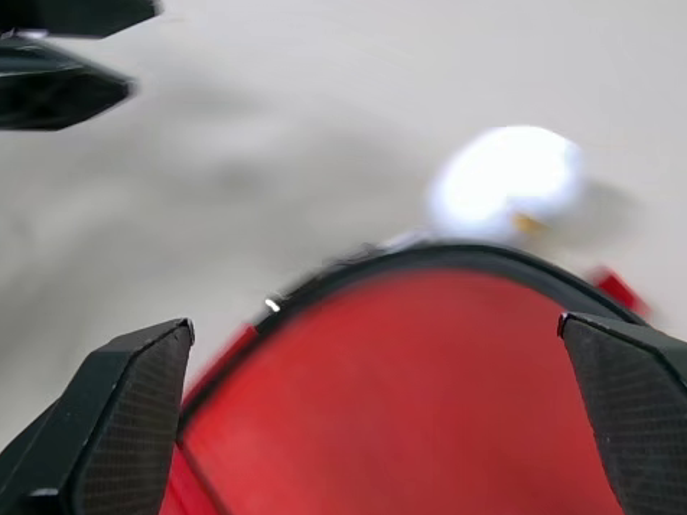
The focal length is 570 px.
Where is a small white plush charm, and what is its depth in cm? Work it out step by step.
Location: (515, 179)
Edges: (438, 176), (580, 191)
Apparent size = √((580 - 438)² + (191 - 176)²) = 143 px
Real size ≈ 6.1 cm
Depth = focal length × real size / apparent size = 570 × 6.1 / 143 = 24.3 cm
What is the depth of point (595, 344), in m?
0.093
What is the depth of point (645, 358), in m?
0.078
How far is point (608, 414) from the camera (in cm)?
8.7
